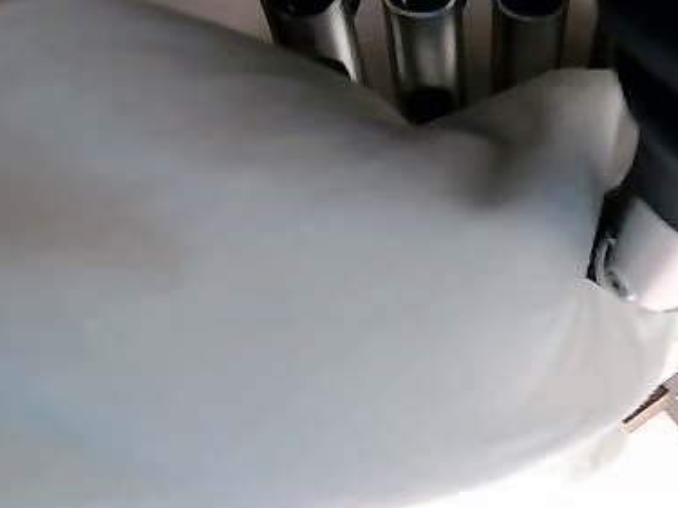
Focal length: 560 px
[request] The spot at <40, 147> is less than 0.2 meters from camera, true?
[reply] yep
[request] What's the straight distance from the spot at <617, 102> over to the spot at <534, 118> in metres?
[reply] 0.018 meters
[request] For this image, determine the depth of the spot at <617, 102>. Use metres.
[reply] 0.108 meters
